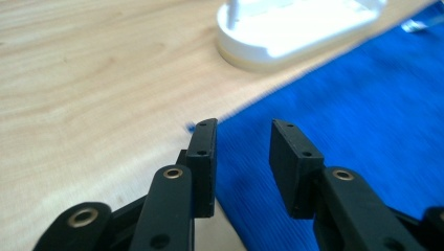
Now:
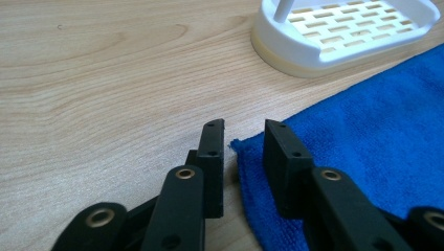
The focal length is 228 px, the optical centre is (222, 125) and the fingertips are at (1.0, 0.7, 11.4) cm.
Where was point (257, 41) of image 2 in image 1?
[219, 47]
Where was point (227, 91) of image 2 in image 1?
[198, 90]
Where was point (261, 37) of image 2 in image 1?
[221, 43]
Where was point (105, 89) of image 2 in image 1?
[101, 101]
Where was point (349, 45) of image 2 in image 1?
[300, 39]
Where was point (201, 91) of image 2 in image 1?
[175, 94]
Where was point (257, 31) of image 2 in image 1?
[218, 39]
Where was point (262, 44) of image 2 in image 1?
[223, 49]
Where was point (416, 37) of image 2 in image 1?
[368, 21]
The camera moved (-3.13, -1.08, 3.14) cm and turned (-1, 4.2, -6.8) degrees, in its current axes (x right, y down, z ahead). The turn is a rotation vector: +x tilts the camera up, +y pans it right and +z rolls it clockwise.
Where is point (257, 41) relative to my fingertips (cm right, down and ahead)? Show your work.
Match in image 1: (219, 47)
Lens distortion: small
Without the rotation = (219, 47) rotated by (1, -4.2, 6.8) degrees = (212, 42)
Shift in x = 212 - 257 = -45 px
Pixels from centre = 212 - 222 = -10 px
Depth = (focal length * move right - pixels from centre * move ahead) / shift = (228 * (-3.13) - (-10) * 3.14) / (-45) = (-713.64 - (-31.4)) / (-45) = -682.24 / (-45) = 15.2 cm
Right of the camera = (x - centre x) * depth / focal length = (257 - 222) * 15.2 / 228 = 2.3 cm
Down from the camera = (y - centre y) * depth / focal length = (41 - 125) * 15.2 / 228 = -5.6 cm
From the fingertips = (right, down, depth) - fingertips = (2.3, -5.6, 15.2) - (1.0, 0.7, 11.4) = (1.3, -6.3, 3.8) cm
Is that point where the fingertips would close? no
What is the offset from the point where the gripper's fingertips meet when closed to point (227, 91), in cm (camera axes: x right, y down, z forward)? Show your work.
Match in image 1: (198, 90)
Lens distortion: small
Without the rotation = (198, 90) rotated by (1, -4.2, 6.8) degrees = (186, 82)
Shift in x = 186 - 227 = -41 px
Pixels from centre = 186 - 222 = -36 px
Depth = (focal length * move right - pixels from centre * move ahead) / shift = (228 * (-3.13) - (-36) * 3.14) / (-41) = (-713.64 - (-113.04)) / (-41) = -600.6 / (-41) = 14.6 cm
Right of the camera = (x - centre x) * depth / focal length = (227 - 222) * 14.6 / 228 = 0.3 cm
Down from the camera = (y - centre y) * depth / focal length = (91 - 125) * 14.6 / 228 = -2.2 cm
From the fingertips = (right, down, depth) - fingertips = (0.3, -2.2, 14.6) - (1.0, 0.7, 11.4) = (-0.7, -2.9, 3.2) cm
Is that point where the fingertips would close? no
